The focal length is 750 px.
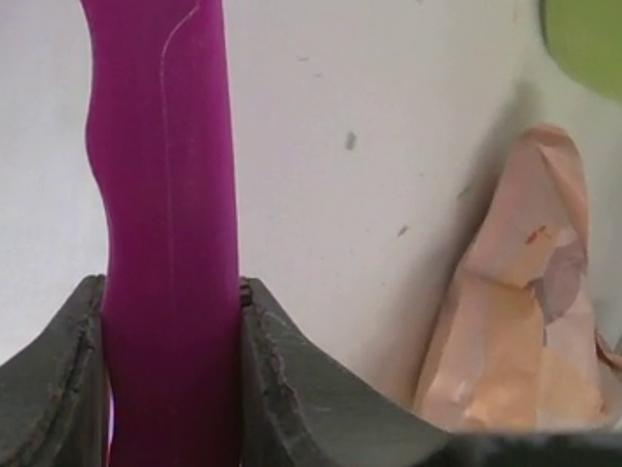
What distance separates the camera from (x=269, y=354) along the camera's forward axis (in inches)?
3.99

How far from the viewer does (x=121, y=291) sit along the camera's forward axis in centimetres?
11.1

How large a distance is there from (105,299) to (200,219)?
2.0cm

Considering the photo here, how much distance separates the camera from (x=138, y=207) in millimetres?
109

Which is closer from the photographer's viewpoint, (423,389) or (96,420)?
(96,420)

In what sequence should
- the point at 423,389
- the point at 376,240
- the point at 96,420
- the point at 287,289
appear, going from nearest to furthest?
the point at 96,420
the point at 287,289
the point at 376,240
the point at 423,389

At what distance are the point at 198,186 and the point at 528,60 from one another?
297 millimetres

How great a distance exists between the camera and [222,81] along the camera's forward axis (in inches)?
4.38

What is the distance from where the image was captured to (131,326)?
11.1cm

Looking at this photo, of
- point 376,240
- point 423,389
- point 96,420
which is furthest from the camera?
point 423,389

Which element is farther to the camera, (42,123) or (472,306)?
(472,306)

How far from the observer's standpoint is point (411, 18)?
292mm

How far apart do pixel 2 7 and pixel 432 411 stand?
24.8 centimetres

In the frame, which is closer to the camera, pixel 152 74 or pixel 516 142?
pixel 152 74

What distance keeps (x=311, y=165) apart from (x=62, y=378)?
0.190 m

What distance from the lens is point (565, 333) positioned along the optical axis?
411 mm

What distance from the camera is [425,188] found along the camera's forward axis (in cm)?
33.6

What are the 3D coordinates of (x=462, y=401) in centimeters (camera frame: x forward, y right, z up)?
(34.0, 6.3, -7.2)

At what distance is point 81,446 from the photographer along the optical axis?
0.265 feet

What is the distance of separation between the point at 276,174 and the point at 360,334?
102 millimetres

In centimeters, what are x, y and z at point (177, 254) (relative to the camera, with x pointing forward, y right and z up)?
(11.0, -2.0, -0.3)

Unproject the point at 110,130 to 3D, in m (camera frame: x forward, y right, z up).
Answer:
(0.107, -0.029, 0.015)

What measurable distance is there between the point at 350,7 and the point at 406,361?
0.176 m
